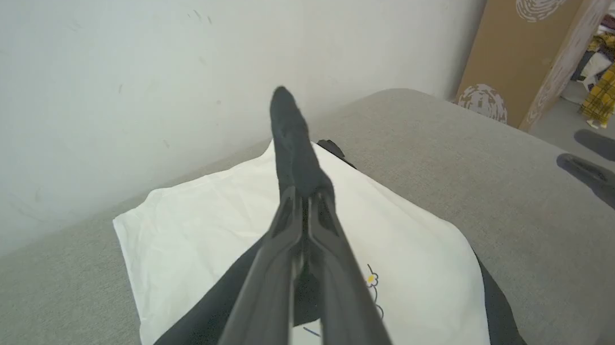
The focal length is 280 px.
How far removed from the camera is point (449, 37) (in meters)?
0.879

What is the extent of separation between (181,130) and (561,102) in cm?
139.3

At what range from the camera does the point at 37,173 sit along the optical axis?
1.539ft

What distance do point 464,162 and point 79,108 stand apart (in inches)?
24.26

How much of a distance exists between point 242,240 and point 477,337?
25.7 cm

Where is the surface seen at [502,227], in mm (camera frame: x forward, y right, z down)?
(336, 239, 68)

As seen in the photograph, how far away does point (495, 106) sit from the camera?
0.902m

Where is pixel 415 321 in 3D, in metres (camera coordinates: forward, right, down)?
(0.271, 0.103, 0.143)

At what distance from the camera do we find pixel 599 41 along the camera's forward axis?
2.941 ft

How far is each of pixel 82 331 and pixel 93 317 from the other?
14mm

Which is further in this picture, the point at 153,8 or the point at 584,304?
the point at 153,8

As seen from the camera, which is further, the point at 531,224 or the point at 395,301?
the point at 531,224

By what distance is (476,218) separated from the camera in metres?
0.344

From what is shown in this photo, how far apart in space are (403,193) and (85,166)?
0.549m

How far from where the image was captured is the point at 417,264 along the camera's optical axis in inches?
11.88

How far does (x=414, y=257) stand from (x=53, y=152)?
0.580 meters

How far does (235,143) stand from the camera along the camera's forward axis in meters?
0.656

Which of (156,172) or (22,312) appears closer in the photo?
(22,312)

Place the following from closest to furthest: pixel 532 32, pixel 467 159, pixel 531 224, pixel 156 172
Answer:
1. pixel 531 224
2. pixel 467 159
3. pixel 156 172
4. pixel 532 32

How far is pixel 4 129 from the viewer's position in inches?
16.11

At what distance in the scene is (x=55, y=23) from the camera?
0.373m

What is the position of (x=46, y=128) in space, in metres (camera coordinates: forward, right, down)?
(0.441, -0.418, -0.070)

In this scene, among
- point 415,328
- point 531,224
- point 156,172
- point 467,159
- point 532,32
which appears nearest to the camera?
point 415,328
